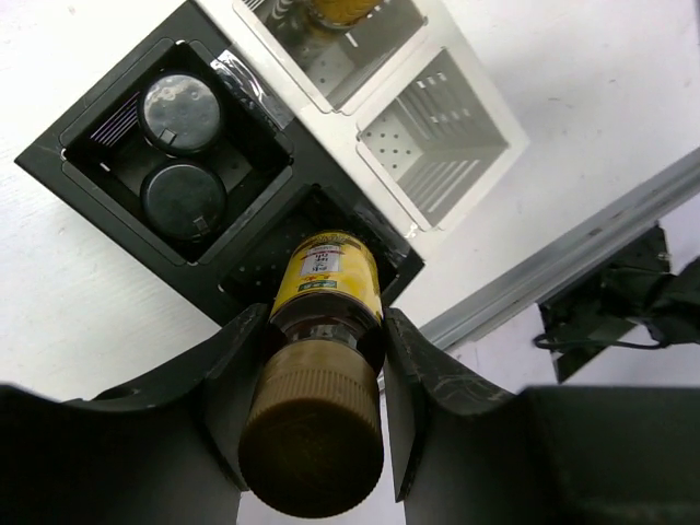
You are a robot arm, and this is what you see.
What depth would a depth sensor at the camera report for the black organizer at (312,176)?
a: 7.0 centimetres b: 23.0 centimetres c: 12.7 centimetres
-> b
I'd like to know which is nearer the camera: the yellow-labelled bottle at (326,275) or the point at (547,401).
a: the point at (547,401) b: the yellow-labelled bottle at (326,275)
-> a
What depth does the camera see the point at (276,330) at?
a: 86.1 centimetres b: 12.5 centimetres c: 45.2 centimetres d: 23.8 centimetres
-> b
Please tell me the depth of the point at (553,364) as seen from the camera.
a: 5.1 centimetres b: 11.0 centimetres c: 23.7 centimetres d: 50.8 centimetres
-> d
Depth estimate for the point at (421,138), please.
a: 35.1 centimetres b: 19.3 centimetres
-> a
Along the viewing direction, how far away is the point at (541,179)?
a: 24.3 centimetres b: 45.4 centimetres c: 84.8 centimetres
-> b
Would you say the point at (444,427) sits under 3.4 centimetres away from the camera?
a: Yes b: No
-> b
